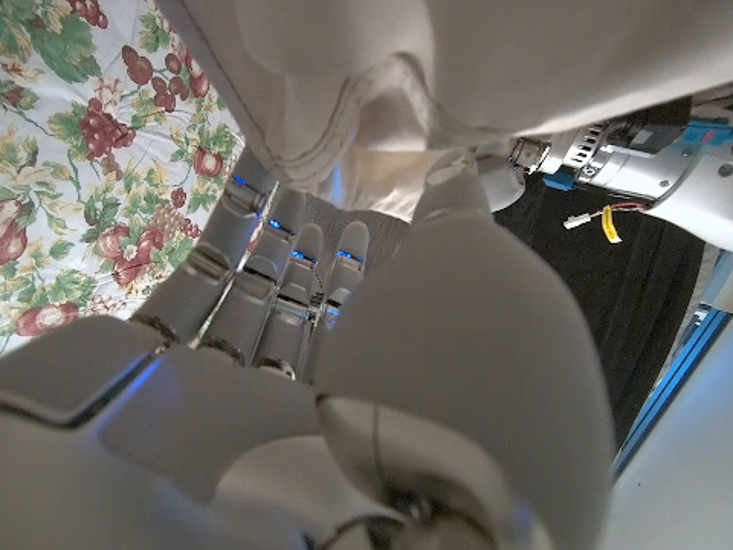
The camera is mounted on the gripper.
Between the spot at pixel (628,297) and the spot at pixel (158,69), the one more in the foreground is the spot at pixel (158,69).
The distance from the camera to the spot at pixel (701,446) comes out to 1.56 m.
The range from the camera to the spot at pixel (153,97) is 0.55 m.
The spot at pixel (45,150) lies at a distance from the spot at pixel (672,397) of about 2.35 m.
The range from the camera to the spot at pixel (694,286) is 1.77 m.
